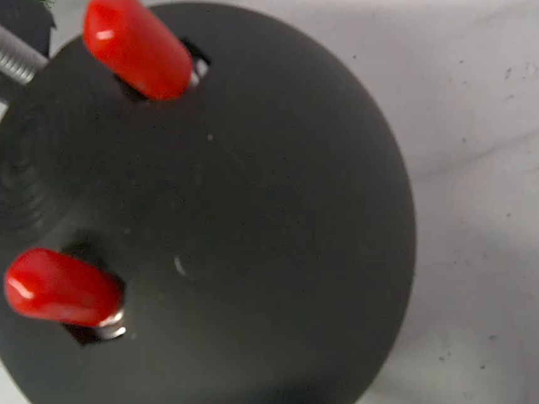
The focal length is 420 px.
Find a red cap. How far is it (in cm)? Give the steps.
Location: (131, 42)
Edge pixels: (89, 3), (184, 91)
Apparent span = √((184 - 89)² + (91 - 3)²) = 129 px
True span ≈ 2.2 cm
Distance from the camera = focal length · true span / apparent span = 420 · 2.2 / 129 = 7.2 cm
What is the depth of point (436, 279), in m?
0.146
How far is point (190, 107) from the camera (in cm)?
8.5
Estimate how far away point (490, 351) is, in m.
0.133
